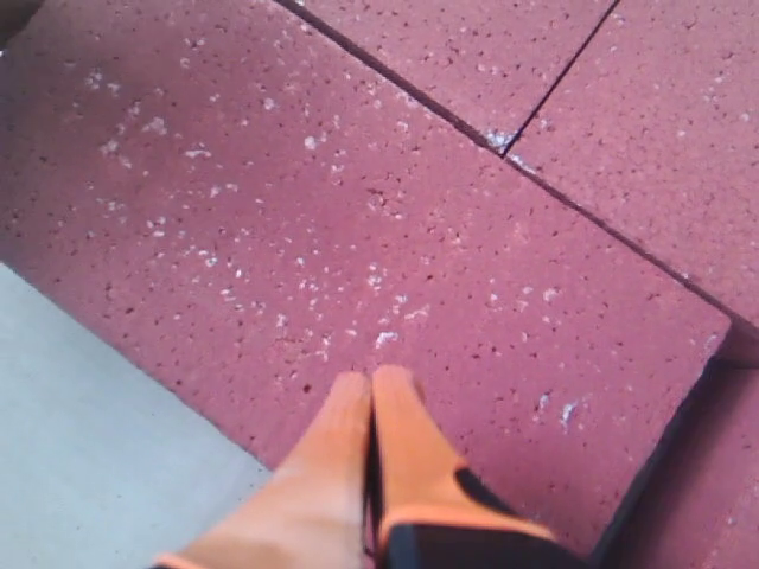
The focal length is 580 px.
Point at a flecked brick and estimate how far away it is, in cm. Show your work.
Location: (233, 200)
Endpoints: (214, 421), (428, 113)
Span in the image = sqrt((428 - 214)**2 + (421 - 113)**2) = 375 px
Actual span ~ 11.4 cm
Distance = focal length * actual span / span in the image = 580 * 11.4 / 375 = 17.6 cm
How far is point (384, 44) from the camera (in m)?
0.189
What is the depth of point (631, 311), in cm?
17.6
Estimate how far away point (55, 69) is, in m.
0.186
